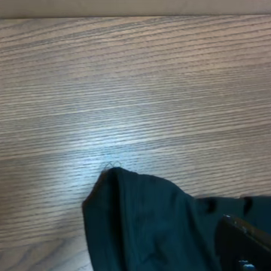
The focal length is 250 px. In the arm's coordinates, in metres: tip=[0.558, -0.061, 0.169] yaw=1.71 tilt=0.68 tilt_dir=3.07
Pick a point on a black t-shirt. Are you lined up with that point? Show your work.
Black t-shirt: at (161, 219)
Where the gripper would land if it went straight down: (73, 200)
Gap right in the picture ≈ 0.085 m
Gap up in the picture ≈ -0.017 m
Picture right, in the arm's axes = (cos(yaw), sin(yaw)) = (cos(1.71), sin(1.71)) = (-0.139, 0.990)
Picture up, in the arm's axes = (-sin(yaw), cos(yaw)) = (-0.990, -0.139)
Move = gap right × picture right + gap up × picture up = 0.085 × (-0.139, 0.990) + (-0.017) × (-0.990, -0.139) = (0.005, 0.087) m
Goal = tip + move = (0.558, -0.061) + (0.005, 0.087) = (0.563, 0.026) m
Length of the move = √(0.005² + 0.087²) = 0.087 m
Lined up (within 0.02 m)? 0.087 ≥ 0.02, so no
